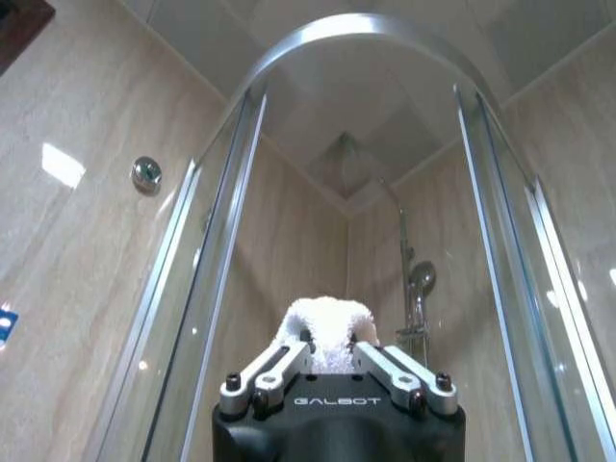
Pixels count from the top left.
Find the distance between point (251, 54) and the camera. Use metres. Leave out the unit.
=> 1.279
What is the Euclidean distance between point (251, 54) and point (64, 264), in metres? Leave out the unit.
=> 0.868
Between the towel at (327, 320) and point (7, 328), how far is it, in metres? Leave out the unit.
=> 0.906
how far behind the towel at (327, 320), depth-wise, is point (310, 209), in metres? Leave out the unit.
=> 1.382
